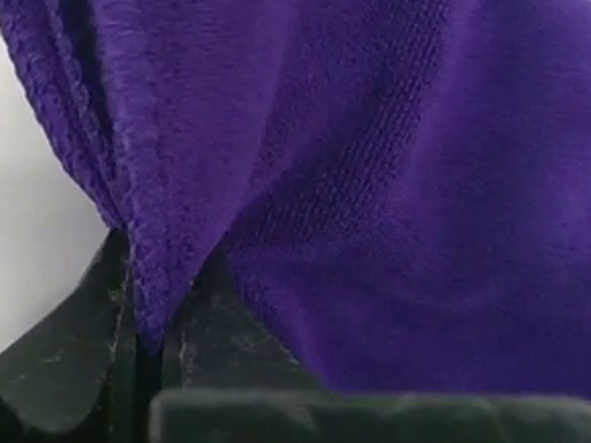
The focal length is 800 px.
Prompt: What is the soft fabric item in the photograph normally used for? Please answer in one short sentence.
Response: A soft fabric item of this kind, resembling a towel or cleaning cloth, is normally used for drying or wiping.

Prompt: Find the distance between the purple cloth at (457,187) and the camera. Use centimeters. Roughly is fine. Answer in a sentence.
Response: The purple cloth at (457,187) lies at roughly 16 centimetres from the camera.

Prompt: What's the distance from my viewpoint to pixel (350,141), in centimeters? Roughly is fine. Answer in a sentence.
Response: The image puts pixel (350,141) at a depth of 14 centimetres.

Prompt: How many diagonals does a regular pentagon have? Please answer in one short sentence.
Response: A regular pentagon has five diagonals.

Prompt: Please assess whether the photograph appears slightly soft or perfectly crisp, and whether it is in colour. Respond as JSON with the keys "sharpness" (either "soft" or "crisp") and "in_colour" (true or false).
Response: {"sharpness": "soft", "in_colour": true}

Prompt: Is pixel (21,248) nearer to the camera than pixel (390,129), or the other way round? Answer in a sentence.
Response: Depth-wise, of pixel (390,129) and pixel (21,248), the nearer is pixel (390,129).

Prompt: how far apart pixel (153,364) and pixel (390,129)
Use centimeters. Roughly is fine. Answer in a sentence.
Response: Pixel (153,364) and pixel (390,129) are 7 centimetres apart.

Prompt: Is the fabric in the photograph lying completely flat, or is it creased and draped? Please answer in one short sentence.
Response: The fabric is creased and draped in folds.

